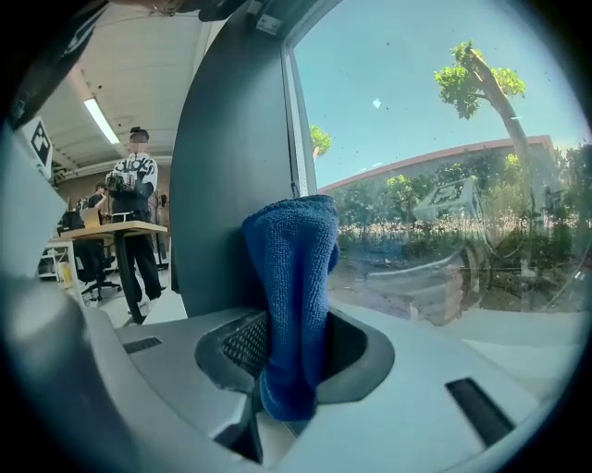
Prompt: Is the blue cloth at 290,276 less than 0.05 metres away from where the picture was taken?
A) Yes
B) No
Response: B

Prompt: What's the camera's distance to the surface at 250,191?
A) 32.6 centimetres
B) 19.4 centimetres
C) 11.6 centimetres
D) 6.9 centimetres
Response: C

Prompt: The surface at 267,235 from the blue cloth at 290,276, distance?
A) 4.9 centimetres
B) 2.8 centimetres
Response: B

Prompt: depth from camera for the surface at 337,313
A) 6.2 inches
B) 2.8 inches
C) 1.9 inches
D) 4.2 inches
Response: B

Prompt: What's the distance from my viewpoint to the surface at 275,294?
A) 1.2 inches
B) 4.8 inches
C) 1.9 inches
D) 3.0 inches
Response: D

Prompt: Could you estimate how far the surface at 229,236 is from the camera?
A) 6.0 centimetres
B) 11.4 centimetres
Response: B

